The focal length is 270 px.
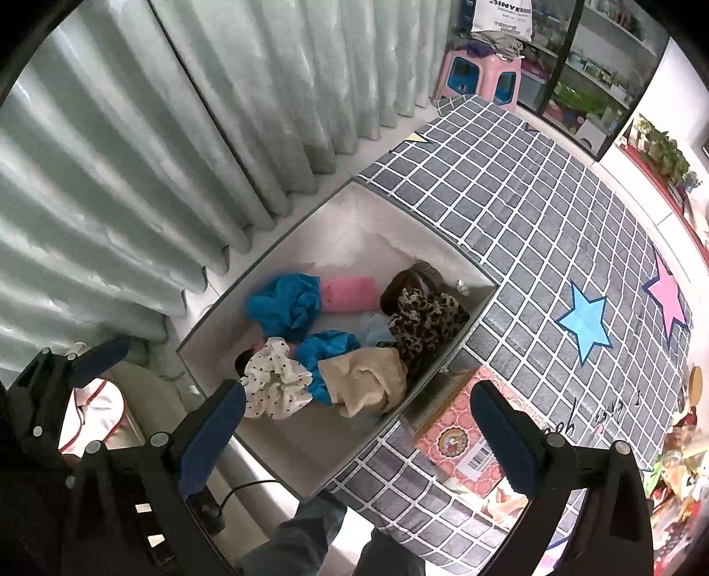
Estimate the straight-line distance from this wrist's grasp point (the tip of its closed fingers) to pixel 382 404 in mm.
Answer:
125

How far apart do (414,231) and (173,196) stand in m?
0.738

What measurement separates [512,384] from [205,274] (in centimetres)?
110.3

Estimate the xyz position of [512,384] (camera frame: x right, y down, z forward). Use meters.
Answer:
(0.204, 0.107, 0.307)

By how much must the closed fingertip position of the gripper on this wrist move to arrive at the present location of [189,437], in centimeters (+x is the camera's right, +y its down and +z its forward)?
(-5.3, 0.5, -6.4)

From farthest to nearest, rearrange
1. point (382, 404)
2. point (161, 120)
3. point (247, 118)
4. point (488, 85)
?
point (488, 85)
point (247, 118)
point (161, 120)
point (382, 404)

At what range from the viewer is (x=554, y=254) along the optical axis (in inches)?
13.75

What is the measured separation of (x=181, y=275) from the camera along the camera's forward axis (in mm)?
827

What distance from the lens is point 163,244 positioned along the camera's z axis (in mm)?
709

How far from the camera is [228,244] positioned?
0.953m

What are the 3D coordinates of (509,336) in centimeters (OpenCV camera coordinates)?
(20.3, 4.6, 32.3)

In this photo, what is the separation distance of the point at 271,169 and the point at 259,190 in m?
0.088

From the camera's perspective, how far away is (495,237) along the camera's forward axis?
36.4cm

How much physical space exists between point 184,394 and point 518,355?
108.9cm

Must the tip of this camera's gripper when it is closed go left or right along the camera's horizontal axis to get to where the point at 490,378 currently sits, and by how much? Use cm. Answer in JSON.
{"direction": "right", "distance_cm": 9.4}

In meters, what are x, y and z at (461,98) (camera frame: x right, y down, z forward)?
(0.262, -0.512, 0.508)

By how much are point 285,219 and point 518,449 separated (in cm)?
110.4

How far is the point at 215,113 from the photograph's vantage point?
0.509 metres

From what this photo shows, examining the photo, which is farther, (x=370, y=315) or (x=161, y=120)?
(x=161, y=120)

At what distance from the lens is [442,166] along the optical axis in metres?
0.404

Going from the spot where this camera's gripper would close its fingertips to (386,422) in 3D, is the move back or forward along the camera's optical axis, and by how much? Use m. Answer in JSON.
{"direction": "forward", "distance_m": 0.091}

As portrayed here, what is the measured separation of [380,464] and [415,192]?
1.261ft

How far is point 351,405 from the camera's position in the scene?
0.222m

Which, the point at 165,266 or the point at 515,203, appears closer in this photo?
the point at 515,203

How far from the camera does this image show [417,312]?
0.820 ft

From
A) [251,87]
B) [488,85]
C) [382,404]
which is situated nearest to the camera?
[382,404]

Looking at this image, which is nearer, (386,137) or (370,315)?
(370,315)
